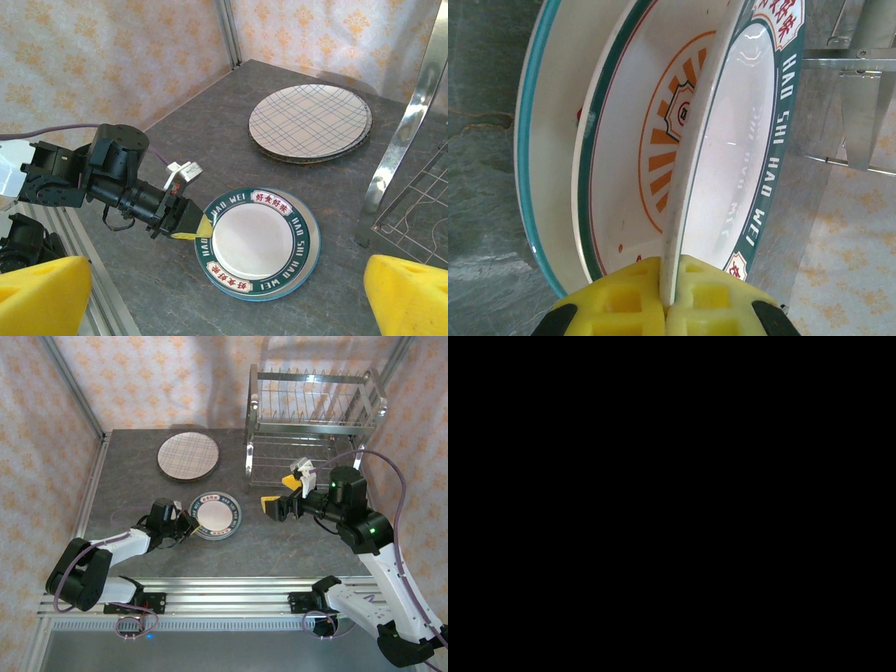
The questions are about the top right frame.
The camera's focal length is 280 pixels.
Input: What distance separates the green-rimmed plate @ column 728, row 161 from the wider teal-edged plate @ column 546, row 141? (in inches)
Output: Straight-line distance, the green-rimmed plate @ column 728, row 161 to the wider teal-edged plate @ column 546, row 141: 4.3 inches.
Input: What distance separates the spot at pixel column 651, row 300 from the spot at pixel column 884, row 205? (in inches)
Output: Straight-line distance, the spot at pixel column 651, row 300 to the spot at pixel column 884, row 205: 29.8 inches.
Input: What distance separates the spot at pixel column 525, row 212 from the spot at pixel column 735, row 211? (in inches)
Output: Straight-line distance, the spot at pixel column 525, row 212 to the spot at pixel column 735, row 211: 5.4 inches.
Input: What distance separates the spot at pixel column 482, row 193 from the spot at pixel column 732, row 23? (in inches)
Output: Straight-line distance, the spot at pixel column 482, row 193 to the spot at pixel column 732, row 23: 3.4 inches.
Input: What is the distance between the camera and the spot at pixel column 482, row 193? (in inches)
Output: By my estimate, the spot at pixel column 482, row 193 is 3.3 inches from the camera.
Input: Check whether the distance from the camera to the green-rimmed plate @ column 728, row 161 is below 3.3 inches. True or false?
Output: false
